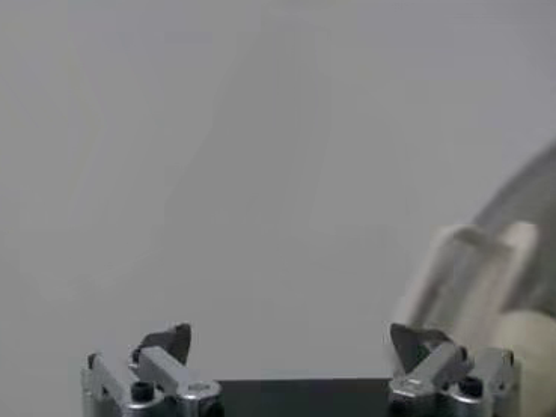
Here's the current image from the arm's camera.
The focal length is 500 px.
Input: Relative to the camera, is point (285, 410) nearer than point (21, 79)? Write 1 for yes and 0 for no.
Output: 1
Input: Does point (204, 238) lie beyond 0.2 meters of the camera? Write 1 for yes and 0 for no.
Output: 1
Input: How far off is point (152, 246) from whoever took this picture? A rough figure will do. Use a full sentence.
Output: The camera's distance to point (152, 246) comes out to 0.56 meters.
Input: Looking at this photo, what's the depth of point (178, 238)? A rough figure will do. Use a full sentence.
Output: Point (178, 238) appears at a camera distance of 0.57 meters.
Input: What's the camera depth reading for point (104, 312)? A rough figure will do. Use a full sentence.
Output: The photo places point (104, 312) at a depth of 0.55 meters.
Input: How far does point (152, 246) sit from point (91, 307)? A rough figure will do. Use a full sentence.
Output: The direct distance between point (91, 307) and point (152, 246) works out to 0.10 meters.
